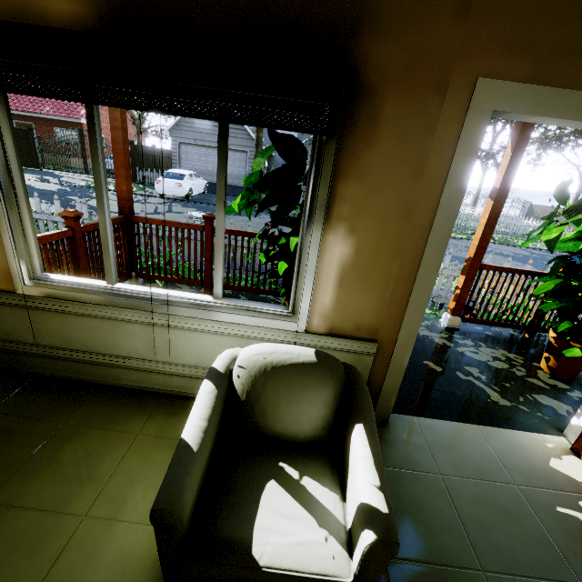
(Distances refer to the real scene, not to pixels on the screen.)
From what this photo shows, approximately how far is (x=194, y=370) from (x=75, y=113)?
31.0 m

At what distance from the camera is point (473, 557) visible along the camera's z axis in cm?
150

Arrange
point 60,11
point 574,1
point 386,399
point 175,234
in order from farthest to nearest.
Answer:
point 175,234 > point 386,399 > point 60,11 > point 574,1

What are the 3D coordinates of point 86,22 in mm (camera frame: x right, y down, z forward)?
(-997, -1312, 1421)

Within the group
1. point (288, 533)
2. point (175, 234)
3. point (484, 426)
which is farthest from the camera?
point (175, 234)

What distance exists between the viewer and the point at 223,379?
143cm

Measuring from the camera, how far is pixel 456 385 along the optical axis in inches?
111

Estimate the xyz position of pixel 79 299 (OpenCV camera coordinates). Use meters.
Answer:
(-1.45, 0.06, 1.99)

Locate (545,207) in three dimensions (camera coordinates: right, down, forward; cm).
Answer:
(3199, -1047, 3662)

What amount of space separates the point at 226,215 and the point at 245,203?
35.2 feet

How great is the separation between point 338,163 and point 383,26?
61 cm

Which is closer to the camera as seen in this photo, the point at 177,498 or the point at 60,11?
the point at 177,498

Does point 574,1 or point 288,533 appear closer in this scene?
point 288,533

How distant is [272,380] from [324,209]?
3.23 feet

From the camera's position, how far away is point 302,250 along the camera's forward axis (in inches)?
71.4

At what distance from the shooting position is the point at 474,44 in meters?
1.38

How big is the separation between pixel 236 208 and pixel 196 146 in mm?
21319

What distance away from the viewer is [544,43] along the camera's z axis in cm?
136

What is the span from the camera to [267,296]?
4176 mm

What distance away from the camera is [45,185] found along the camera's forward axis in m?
15.2

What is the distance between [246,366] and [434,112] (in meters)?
1.60

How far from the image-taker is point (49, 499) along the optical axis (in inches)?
59.0

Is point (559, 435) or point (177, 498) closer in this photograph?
point (177, 498)
